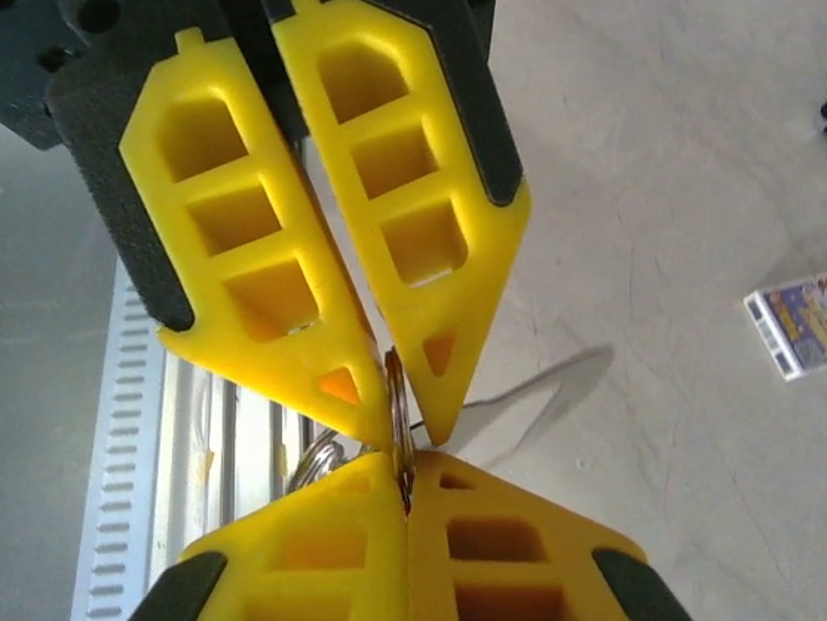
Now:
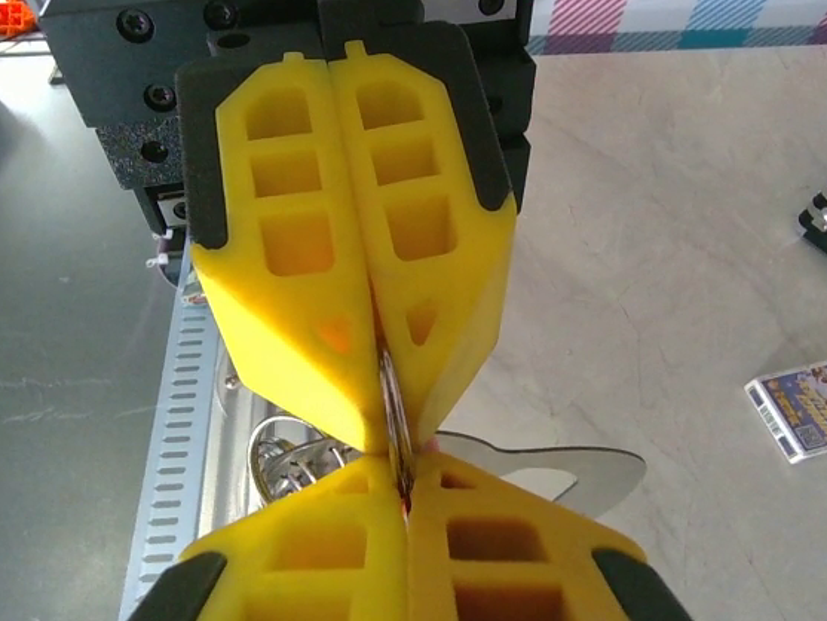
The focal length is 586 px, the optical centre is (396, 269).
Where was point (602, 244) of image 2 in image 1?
[598, 141]
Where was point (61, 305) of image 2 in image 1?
out of view
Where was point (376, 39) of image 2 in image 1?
moved
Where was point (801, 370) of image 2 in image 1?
[806, 282]
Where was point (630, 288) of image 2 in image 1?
[626, 191]
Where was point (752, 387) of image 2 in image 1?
[751, 300]
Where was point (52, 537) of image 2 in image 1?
[5, 467]
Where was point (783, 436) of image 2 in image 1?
[780, 352]
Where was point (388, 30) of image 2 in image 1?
moved
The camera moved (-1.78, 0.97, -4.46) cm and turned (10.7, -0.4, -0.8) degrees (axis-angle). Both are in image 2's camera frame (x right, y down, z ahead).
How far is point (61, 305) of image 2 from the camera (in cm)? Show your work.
Same point in image 1: out of view, so can't triangulate
Depth ≈ 47.3 cm
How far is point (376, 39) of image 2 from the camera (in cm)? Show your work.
Same point in image 1: it moved, so can't triangulate
Depth ≈ 10.6 cm
